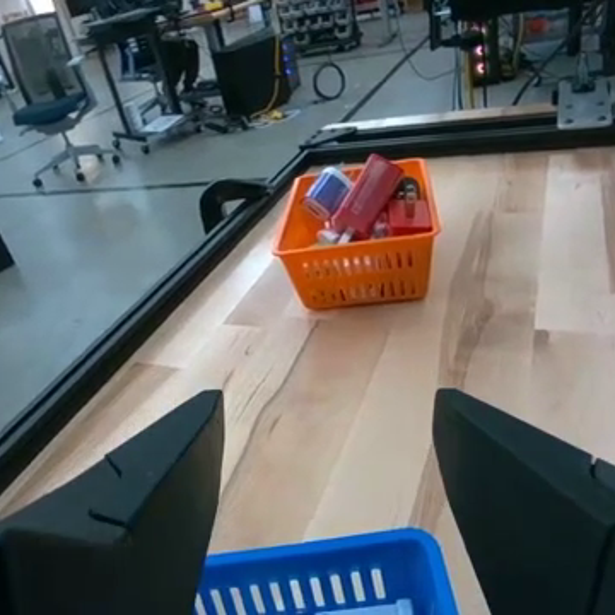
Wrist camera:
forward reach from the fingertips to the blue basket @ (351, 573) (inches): 1.9
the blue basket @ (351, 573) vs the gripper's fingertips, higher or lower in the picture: lower
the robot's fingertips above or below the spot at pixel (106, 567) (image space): above
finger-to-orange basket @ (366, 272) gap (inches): 11.1
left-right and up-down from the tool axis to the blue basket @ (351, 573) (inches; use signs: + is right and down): +0.5, +3.6
